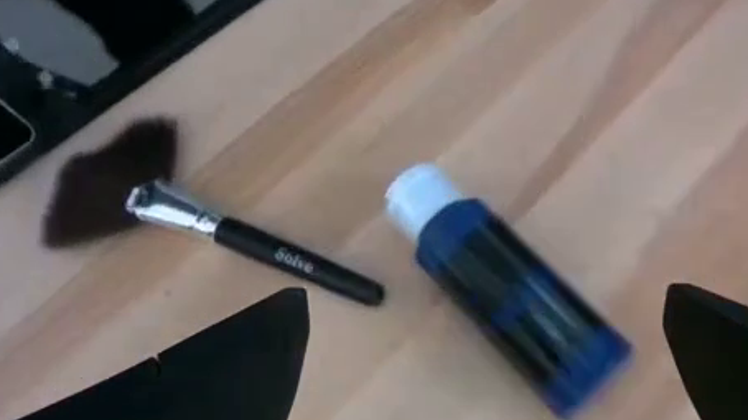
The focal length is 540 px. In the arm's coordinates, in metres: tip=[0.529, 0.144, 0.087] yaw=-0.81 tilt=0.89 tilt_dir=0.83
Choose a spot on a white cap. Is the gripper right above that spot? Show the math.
White cap: pixel (422, 198)
Where the gripper would land: (502, 406)
Error right in the image ≈ -0.025 m
Error up in the image ≈ 0.067 m
Image right, in the arm's axes = (cos(yaw), sin(yaw)) = (cos(-0.81), sin(-0.81)) = (0.689, -0.724)
Image up, in the arm's axes = (-sin(yaw), cos(yaw)) = (0.724, 0.689)
Move = error right * image right + error up * image up = -0.025 * (0.689, -0.724) + 0.067 * (0.724, 0.689) = (0.031, 0.064) m
Goal = tip + move = (0.529, 0.144) + (0.031, 0.064) = (0.560, 0.208) m
Distance to move = sqrt(0.031^2 + 0.064^2) = 0.071 m
Lined up (within 0.02 m)? 0.071 >= 0.02, so no
